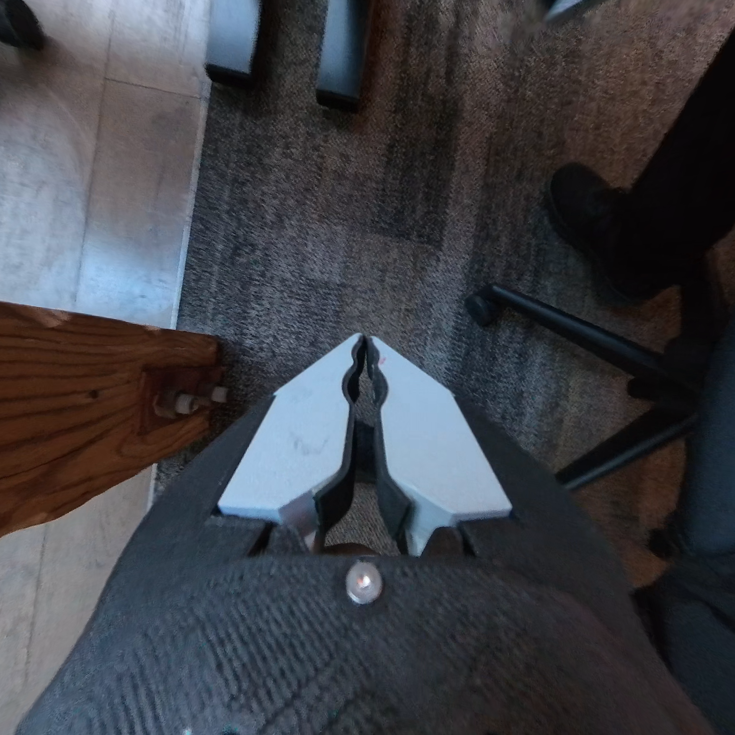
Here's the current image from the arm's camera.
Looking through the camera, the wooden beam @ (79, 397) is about 27.9 cm away.
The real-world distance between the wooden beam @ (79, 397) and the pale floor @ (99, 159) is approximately 50.7 cm.
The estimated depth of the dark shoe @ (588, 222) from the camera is 56.8 cm.
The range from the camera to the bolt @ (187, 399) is 39.9 cm.
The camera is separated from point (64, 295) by 53.7 cm.
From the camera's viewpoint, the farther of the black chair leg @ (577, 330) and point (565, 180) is point (565, 180).
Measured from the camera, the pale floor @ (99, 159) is 53.4 cm away.
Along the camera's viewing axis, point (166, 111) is 54.1 cm out.
